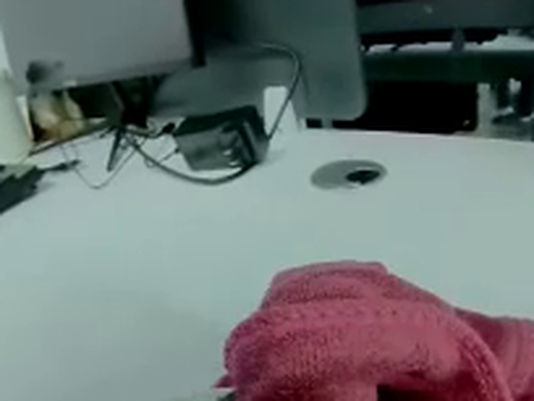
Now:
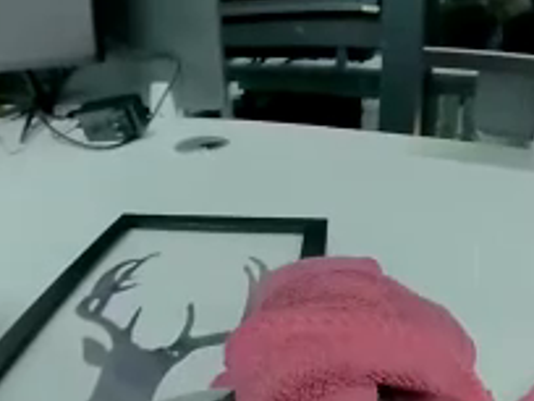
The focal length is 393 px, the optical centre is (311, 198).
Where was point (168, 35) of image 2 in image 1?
[282, 24]
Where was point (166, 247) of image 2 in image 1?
out of view
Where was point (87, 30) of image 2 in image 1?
[180, 30]
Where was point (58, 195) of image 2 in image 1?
[160, 271]
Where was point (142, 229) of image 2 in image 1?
hidden
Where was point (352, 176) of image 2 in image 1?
out of view
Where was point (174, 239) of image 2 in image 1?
out of view
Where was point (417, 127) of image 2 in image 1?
out of view
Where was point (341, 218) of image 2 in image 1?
out of view
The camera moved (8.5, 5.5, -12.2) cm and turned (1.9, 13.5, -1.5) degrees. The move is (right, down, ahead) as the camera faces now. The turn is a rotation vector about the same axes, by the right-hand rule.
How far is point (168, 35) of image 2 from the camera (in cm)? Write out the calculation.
Same point in image 1: (282, 24)
Lens distortion: too large to triangulate
Estimated depth ≈ 52.9 cm
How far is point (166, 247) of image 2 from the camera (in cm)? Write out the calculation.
Same point in image 1: out of view, so can't triangulate
Estimated depth ≈ 24.0 cm
